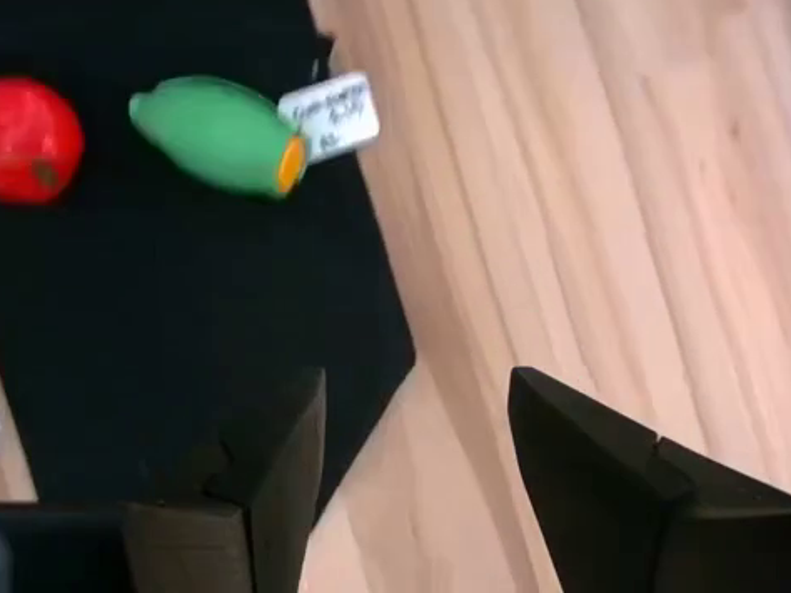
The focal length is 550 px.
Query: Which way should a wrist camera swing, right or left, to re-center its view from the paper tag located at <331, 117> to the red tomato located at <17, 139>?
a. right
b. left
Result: b.
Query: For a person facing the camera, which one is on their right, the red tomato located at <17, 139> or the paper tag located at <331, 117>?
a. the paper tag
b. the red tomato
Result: b.
